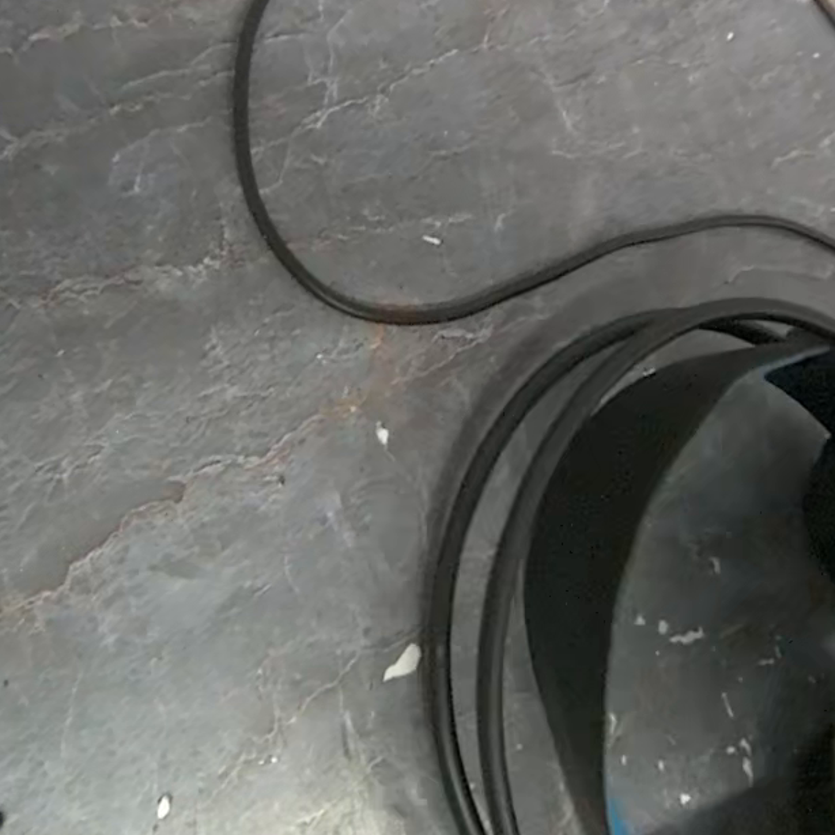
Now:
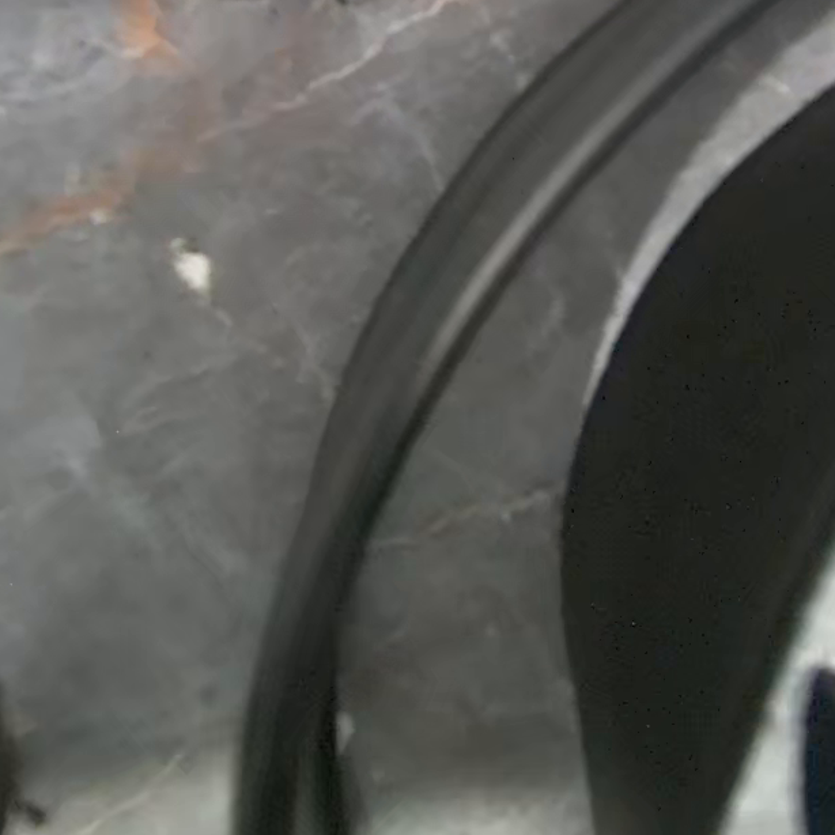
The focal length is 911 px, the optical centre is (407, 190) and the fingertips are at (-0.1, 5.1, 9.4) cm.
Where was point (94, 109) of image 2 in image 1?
[357, 366]
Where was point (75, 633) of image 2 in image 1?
[319, 594]
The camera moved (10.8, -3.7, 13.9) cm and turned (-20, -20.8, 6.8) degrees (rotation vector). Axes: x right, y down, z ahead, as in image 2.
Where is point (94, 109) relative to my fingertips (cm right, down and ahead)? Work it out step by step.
Match in image 1: (357, 366)
Lens distortion: small
With the camera's turn undone = (357, 366) rotated by (20, 20.8, -6.8) degrees = (702, 27)
Disparity in x = 702 - 94 = 608 px
Pixels from centre = 702 - 407 = 295 px
Depth = (focal length * move right - pixels from centre * move ahead) / disparity = (911 * 10.8 - 295 * 13.9) / 608 = (9838.8 - 4100.5) / 608 = 5738.3 / 608 = 9.4 cm
Right of the camera = (x - centre x) * depth / focal length = (94 - 407) * 9.4 / 911 = -3.2 cm
Down from the camera = (y - centre y) * depth / focal length = (109 - 190) * 9.4 / 911 = -0.8 cm
From the fingertips = (right, down, depth) - fingertips = (-3.2, -0.8, 9.4) - (-0.1, 5.1, 9.4) = (-3.1, -5.9, 0.0) cm
Between the fingers? no
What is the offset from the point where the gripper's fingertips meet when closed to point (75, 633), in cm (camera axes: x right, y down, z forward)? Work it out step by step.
Match in image 1: (319, 594)
Lens distortion: small
With the camera's turn undone = (319, 594) rotated by (20, 20.8, -6.8) degrees = (680, 246)
Disparity in x = 680 - 75 = 605 px
Pixels from centre = 680 - 407 = 273 px
Depth = (focal length * move right - pixels from centre * move ahead) / disparity = (911 * 10.8 - 273 * 13.9) / 605 = (9838.8 - 3794.7) / 605 = 6044.1 / 605 = 10.0 cm
Right of the camera ~ -3.6 cm
Down from the camera ~ 4.5 cm
From the fingertips = (right, down, depth) - fingertips = (-3.6, 4.5, 10.0) - (-0.1, 5.1, 9.4) = (-3.5, -0.6, 0.6) cm
Between the fingers? maybe
